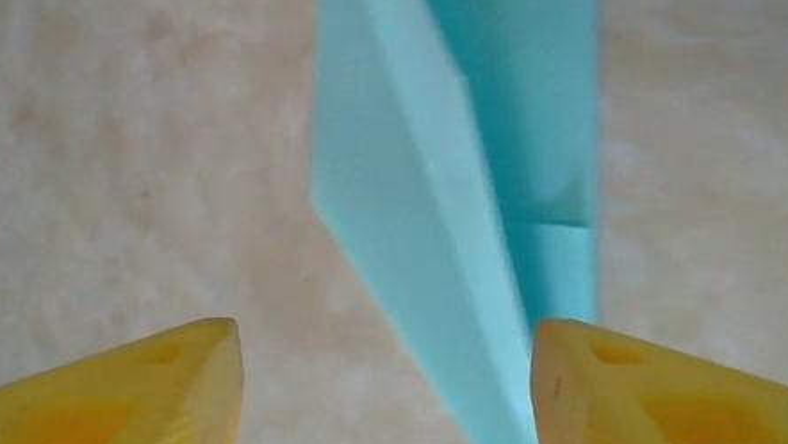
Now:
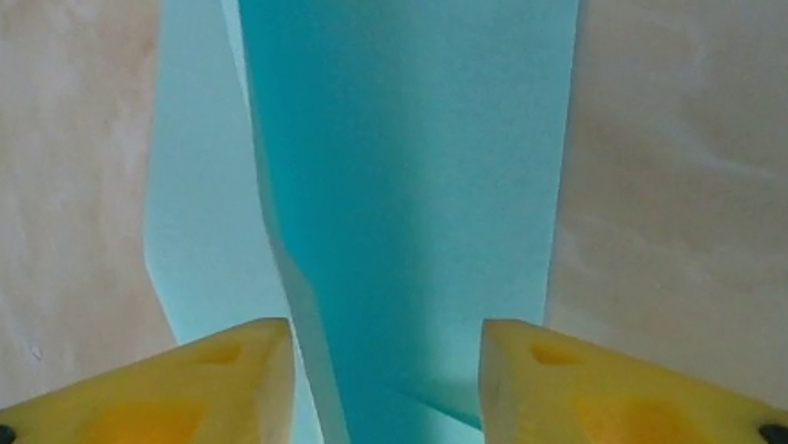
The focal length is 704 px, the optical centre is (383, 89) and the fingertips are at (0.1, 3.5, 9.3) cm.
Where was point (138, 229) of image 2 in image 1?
[304, 177]
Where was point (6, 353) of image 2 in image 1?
[184, 304]
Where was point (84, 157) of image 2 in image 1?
[255, 137]
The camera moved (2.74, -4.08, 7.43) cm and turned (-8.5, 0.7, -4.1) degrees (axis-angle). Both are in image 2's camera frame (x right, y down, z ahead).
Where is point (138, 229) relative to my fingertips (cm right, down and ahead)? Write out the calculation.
Match in image 1: (304, 177)
Lens distortion: small
Without the rotation = (304, 177) rotated by (8.5, -0.7, 4.1) degrees = (294, 66)
Shift in y = 66 - 229 = -163 px
Pixels from centre = 66 - 89 = -23 px
Depth = (focal length * move down - pixels from centre * move ahead) / shift = (704 * (-4.08) - (-23) * 7.43) / (-163) = (-2872.32 - (-170.89)) / (-163) = -2701.43 / (-163) = 16.6 cm
Right of the camera = (x - centre x) * depth / focal length = (138 - 383) * 16.6 / 704 = -5.8 cm
Down from the camera = (y - centre y) * depth / focal length = (229 - 89) * 16.6 / 704 = 3.3 cm
Offset = (right, down, depth) - fingertips = (-5.8, 3.3, 16.6) - (0.1, 3.5, 9.3) = (-5.9, -0.2, 7.3) cm
Would closing now pinch that exact spot? no
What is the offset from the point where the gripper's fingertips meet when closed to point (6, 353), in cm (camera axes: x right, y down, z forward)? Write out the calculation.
Match in image 1: (184, 304)
Lens distortion: small
Without the rotation = (184, 304) rotated by (8.5, -0.7, 4.1) degrees = (170, 180)
Shift in y = 180 - 353 = -173 px
Pixels from centre = 180 - 89 = 91 px
Depth = (focal length * move down - pixels from centre * move ahead) / shift = (704 * (-4.08) - 91 * 7.43) / (-173) = (-2872.32 - 676.13) / (-173) = -3548.45 / (-173) = 20.5 cm
Right of the camera: about -11.1 cm
Down from the camera: about 7.8 cm
Offset = (right, down, depth) - fingertips = (-11.1, 7.8, 20.5) - (0.1, 3.5, 9.3) = (-11.2, 4.3, 11.2) cm
Would closing now pinch that exact spot? no
